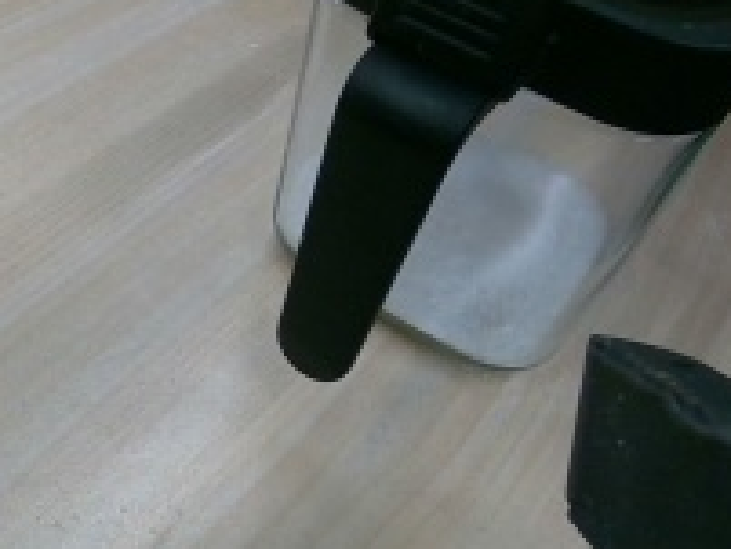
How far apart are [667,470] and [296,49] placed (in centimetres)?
19.8

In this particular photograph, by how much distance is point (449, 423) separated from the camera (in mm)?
172

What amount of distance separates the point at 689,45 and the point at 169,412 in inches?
4.31

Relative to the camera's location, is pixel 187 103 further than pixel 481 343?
Yes

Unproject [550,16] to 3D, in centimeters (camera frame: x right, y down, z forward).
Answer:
(2.4, -3.5, 11.5)

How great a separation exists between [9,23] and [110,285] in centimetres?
11.0

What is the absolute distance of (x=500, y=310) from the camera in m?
0.17

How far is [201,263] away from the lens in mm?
184

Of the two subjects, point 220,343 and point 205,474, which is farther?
point 220,343

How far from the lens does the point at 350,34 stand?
0.15 m

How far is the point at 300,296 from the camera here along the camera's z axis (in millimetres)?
141

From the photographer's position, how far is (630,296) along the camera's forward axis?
0.21 m

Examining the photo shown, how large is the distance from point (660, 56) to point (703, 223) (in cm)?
11.9

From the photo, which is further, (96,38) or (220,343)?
(96,38)

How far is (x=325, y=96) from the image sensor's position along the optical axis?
158mm

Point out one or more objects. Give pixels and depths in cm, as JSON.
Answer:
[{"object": "jar", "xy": [521, 161], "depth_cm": 14.8}]

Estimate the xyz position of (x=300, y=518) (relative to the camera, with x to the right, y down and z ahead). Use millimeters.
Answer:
(-13, 46, 148)

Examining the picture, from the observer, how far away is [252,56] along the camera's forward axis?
24.4 centimetres
